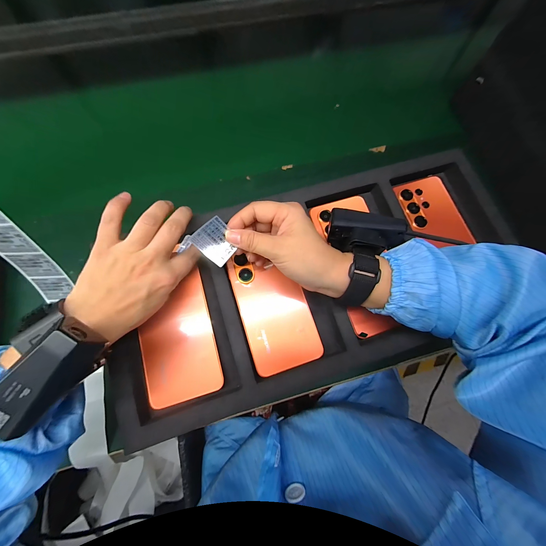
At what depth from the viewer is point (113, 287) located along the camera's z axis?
197 mm

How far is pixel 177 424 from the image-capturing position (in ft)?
0.733

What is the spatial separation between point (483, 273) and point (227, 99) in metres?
0.509

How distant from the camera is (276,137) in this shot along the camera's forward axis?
19.14 inches

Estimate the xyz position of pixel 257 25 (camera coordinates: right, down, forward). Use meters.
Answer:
(-0.038, -0.604, 0.560)

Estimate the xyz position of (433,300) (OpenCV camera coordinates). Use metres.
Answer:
(0.137, 0.023, 0.197)

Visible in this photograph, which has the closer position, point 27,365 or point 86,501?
point 27,365

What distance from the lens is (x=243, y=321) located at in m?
0.257

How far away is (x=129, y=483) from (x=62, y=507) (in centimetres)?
16.4

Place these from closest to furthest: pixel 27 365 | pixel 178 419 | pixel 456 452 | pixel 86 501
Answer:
pixel 27 365
pixel 456 452
pixel 178 419
pixel 86 501

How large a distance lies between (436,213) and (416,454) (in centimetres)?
27.0

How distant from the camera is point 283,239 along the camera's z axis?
0.204 m

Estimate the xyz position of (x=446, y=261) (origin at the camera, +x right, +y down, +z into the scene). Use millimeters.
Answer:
(157, -10, 207)

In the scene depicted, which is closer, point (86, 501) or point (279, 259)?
point (279, 259)

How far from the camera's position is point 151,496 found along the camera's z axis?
0.468 meters

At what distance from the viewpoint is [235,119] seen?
47.0 cm

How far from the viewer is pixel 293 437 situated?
0.897 ft

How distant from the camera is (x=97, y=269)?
19.6 centimetres

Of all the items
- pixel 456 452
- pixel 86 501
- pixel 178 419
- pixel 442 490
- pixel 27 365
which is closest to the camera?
pixel 27 365

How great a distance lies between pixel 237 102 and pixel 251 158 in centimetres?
10.4

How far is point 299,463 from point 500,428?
18.2 cm

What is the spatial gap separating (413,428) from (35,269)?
1.438 feet
